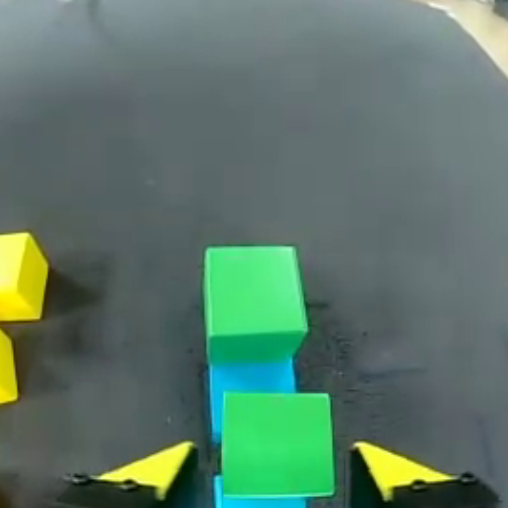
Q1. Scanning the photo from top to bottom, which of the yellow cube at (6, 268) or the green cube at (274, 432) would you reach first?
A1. the yellow cube

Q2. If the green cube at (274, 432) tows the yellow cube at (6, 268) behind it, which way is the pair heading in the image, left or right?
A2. right

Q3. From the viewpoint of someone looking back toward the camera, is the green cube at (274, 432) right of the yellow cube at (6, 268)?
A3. no

